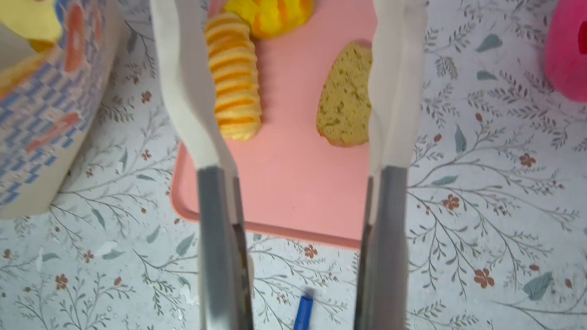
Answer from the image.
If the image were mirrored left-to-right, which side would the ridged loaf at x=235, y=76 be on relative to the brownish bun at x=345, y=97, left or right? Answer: right
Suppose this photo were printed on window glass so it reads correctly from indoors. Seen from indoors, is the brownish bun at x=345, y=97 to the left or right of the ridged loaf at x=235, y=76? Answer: right
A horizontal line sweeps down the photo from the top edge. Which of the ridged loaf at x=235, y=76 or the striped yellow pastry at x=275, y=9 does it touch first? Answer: the striped yellow pastry
